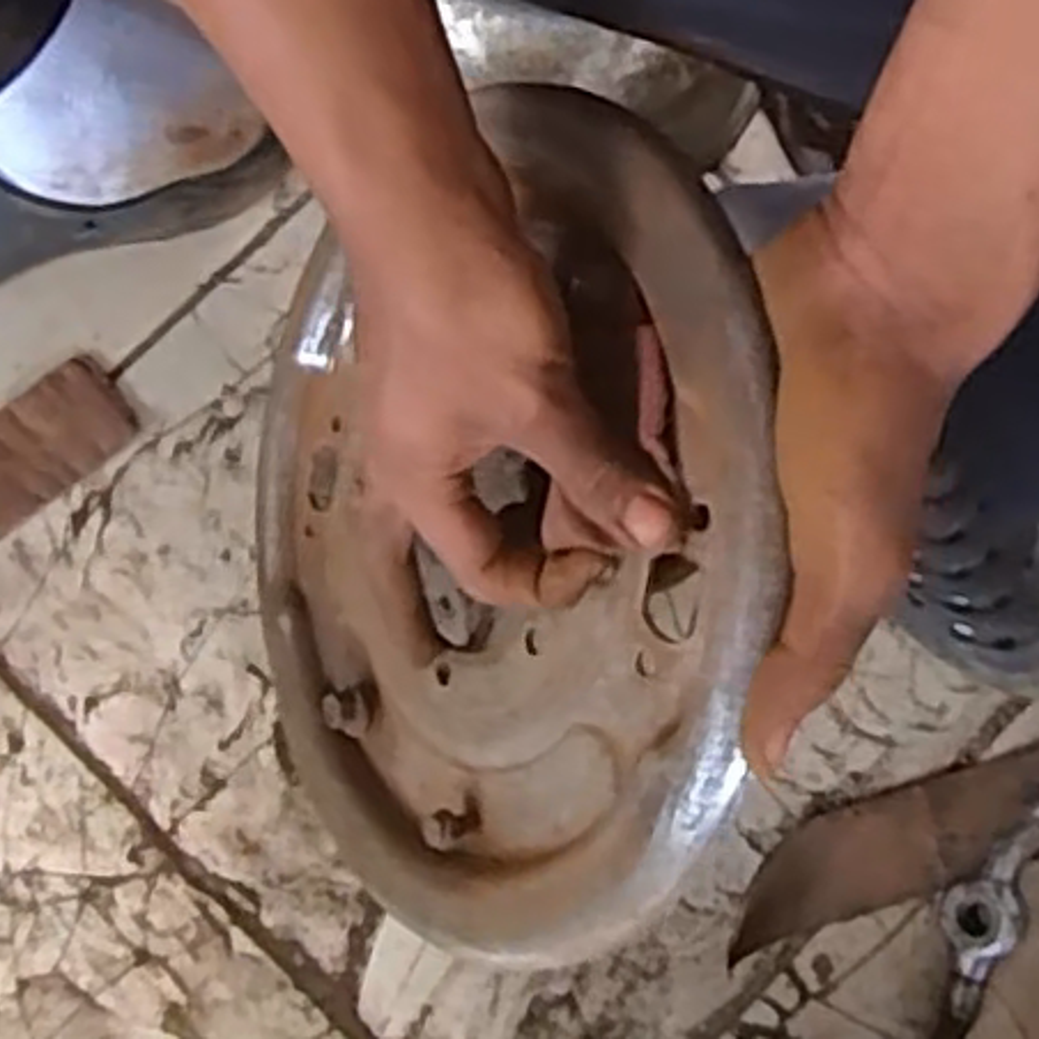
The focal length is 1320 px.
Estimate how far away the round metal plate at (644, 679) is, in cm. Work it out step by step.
Endpoints: (523, 82), (523, 968)
Actual span ≈ 31.4 cm
Apparent span = 968 − 82 = 886 px
Distance = focal length × actual span ÷ apparent span = 1320 × 31.4 ÷ 886 = 46.8 cm
